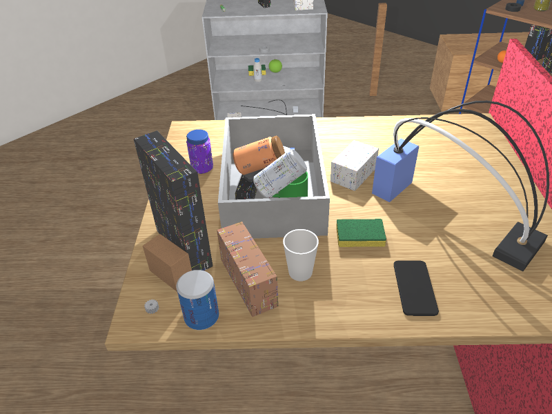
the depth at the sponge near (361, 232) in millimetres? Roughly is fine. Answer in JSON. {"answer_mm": 1190}
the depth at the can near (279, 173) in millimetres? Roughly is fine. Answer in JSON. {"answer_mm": 1173}
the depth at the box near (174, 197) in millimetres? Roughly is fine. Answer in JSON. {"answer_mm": 977}
